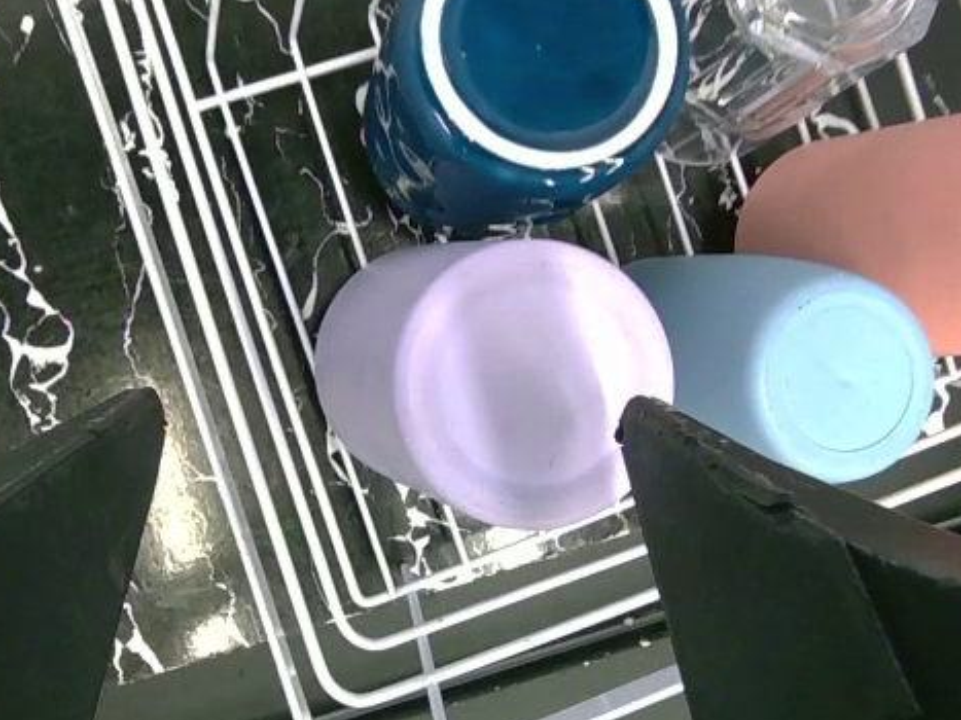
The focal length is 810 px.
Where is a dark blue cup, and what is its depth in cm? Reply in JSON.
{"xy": [527, 81], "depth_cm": 21.4}
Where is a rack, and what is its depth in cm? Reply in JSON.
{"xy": [169, 101], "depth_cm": 27.3}
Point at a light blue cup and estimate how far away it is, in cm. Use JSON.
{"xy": [801, 358], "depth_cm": 19.8}
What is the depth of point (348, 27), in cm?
32.0
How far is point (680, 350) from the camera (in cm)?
22.6
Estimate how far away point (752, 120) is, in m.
0.269
